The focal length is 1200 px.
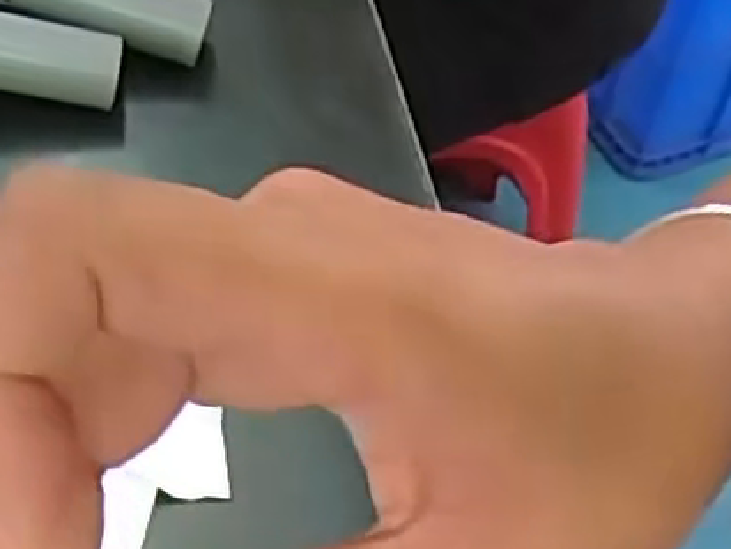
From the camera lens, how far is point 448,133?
0.909m

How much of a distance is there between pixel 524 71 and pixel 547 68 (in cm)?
2.1

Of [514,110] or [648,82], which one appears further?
[648,82]

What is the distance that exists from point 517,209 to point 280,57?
91.0 cm

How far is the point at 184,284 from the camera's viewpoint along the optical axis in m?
0.137

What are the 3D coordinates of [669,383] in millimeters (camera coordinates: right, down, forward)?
(44, 16, 178)

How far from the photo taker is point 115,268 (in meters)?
0.135

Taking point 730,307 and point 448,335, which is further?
point 730,307

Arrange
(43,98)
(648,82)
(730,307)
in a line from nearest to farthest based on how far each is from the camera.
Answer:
1. (730,307)
2. (43,98)
3. (648,82)

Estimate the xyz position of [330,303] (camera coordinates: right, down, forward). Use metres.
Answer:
(-0.004, 0.003, 0.144)

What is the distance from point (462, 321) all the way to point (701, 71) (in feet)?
4.527

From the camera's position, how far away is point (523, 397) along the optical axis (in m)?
0.155

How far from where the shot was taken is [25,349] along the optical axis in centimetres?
13.3

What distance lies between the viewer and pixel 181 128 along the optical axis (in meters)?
0.490

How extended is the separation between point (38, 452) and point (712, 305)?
124 mm

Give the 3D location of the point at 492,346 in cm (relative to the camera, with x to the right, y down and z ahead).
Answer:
(1.6, 0.9, 15.3)

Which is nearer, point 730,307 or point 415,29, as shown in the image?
point 730,307

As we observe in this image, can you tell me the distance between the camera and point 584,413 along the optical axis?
6.37 inches

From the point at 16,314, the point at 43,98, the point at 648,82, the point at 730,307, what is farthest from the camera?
the point at 648,82

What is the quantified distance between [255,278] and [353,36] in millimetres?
394

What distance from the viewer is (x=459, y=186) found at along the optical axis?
136.5cm

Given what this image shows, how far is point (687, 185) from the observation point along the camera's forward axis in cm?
155.9

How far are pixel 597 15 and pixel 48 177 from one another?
0.778m
